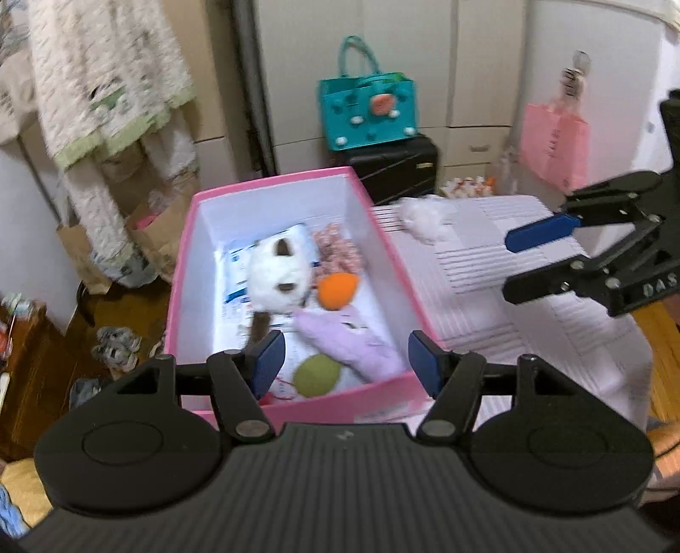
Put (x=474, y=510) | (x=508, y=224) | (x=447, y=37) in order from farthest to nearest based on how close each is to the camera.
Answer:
1. (x=447, y=37)
2. (x=508, y=224)
3. (x=474, y=510)

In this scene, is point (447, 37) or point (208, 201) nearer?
point (208, 201)

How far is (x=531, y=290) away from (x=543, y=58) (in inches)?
50.02

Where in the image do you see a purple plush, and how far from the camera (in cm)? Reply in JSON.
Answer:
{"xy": [349, 340], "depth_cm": 27.0}

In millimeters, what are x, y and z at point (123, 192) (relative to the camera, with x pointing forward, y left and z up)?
(1089, 933, 300)

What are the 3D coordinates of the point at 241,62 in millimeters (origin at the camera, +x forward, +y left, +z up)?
(1037, 410, 803)

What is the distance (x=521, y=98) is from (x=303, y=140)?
3.090 ft

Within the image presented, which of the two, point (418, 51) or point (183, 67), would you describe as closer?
point (183, 67)

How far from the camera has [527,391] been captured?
0.071 m

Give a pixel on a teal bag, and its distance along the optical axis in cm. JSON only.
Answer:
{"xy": [367, 113], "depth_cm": 87.4}

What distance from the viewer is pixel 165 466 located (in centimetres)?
4.1

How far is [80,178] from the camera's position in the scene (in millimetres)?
559

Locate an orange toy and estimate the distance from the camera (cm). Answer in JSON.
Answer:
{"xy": [337, 289], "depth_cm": 34.4}

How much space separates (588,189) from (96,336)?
5.169 ft

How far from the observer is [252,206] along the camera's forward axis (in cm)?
39.9

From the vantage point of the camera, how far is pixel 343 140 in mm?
920

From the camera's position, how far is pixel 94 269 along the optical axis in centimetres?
99.1

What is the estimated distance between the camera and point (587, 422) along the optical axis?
49 millimetres

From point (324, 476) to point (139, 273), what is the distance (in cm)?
124.4

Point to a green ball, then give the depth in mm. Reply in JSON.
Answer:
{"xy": [316, 374], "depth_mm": 273}

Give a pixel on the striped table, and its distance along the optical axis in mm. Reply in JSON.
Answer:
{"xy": [488, 320], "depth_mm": 350}

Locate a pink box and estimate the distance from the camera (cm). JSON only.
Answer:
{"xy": [384, 242], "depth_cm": 29.6}

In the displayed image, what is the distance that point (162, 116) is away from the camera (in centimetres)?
78.4
